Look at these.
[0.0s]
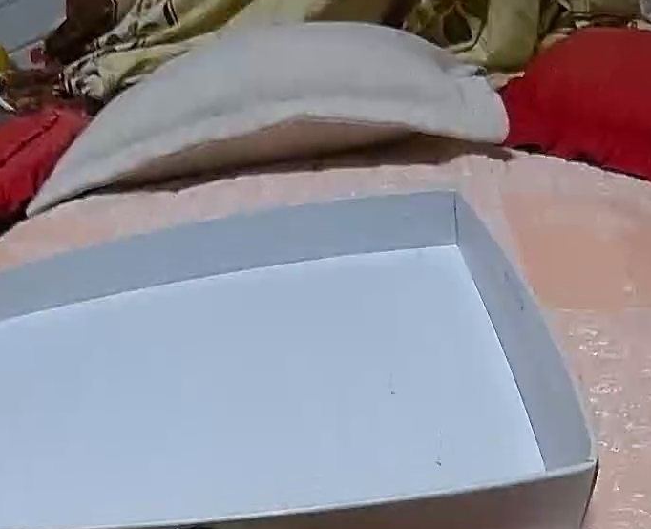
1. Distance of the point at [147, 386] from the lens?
Around 24.7 cm.
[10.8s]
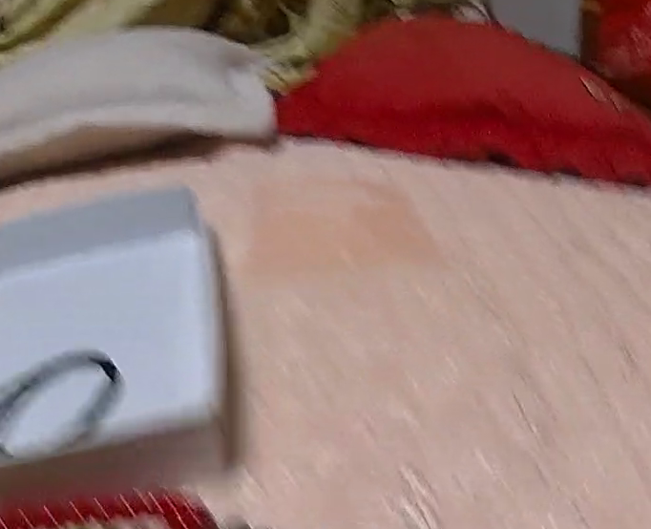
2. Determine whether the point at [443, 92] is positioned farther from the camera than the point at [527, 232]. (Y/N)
Y.
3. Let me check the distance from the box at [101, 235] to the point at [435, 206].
Around 20.9 cm.
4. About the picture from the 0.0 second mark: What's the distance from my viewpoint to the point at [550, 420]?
Around 17.7 cm.
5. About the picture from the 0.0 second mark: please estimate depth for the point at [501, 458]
Around 18.3 cm.
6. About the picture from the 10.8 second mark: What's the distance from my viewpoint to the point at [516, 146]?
Around 45.1 cm.
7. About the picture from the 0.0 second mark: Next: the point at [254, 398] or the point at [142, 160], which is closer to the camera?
The point at [254, 398].
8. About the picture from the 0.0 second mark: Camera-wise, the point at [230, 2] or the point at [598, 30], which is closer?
The point at [598, 30].
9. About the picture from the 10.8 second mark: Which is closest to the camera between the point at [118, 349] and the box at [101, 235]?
The point at [118, 349].
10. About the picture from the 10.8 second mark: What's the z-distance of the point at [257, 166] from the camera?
Around 44.9 cm.
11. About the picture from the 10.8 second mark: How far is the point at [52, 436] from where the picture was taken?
Around 20.1 cm.
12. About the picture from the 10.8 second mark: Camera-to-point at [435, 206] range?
Around 38.1 cm.
